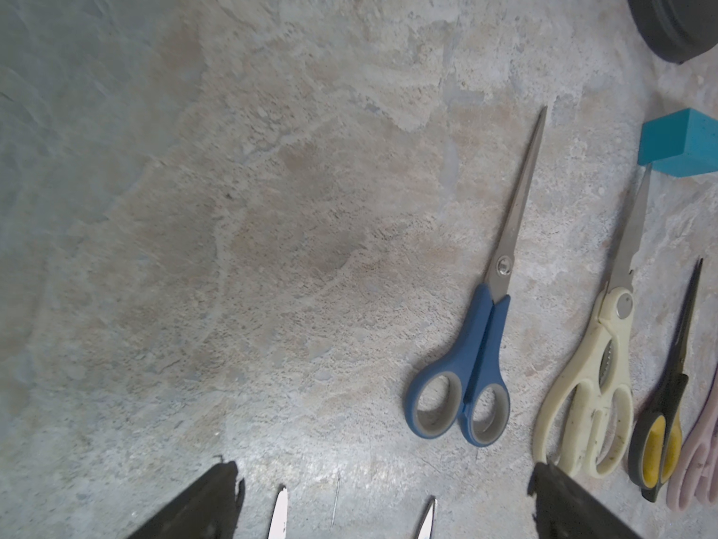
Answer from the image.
To bring the tool in line with the dark blue scissors, nudge it right.
To face the teal block head-on, the hand should translate 173 mm to the right and 81 mm up.
Lining up the fingers on the broad bright blade @ x=278, y=520 means moving them 48 mm to the left and 58 mm down.
The remaining forward travel before the fingers are even with the teal block is 139 mm.
